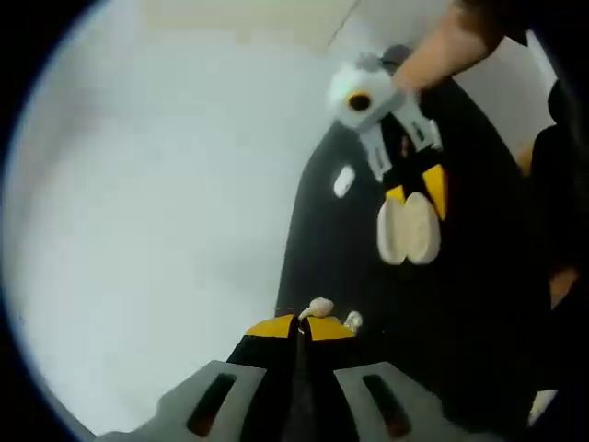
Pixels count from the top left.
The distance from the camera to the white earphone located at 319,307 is 12 cm.
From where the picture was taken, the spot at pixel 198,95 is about 55 cm away.
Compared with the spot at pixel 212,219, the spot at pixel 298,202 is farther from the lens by 11 cm.
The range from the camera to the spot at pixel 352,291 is 26 cm.
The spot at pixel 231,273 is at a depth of 63 cm.
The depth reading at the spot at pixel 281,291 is 60 cm.
